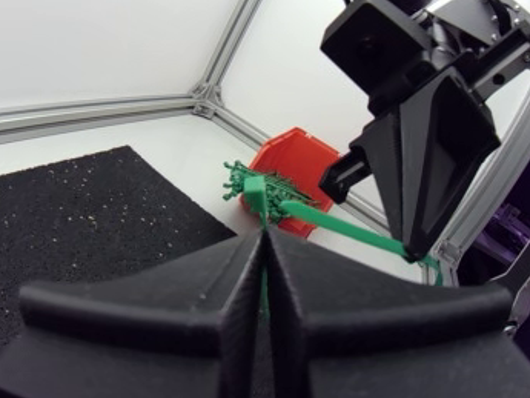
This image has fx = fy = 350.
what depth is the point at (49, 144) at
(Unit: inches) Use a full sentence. The depth of the point at (49, 144) is 18.3 inches.
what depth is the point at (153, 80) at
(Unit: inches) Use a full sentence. The depth of the point at (153, 80) is 27.5 inches.
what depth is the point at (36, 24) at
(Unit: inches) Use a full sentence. The depth of the point at (36, 24) is 14.7 inches.
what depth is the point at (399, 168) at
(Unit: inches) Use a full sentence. The depth of the point at (399, 168) is 5.6 inches.
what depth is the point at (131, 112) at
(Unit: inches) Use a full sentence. The depth of the point at (131, 112) is 25.7 inches.
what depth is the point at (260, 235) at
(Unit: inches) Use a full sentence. The depth of the point at (260, 235) is 4.0 inches.
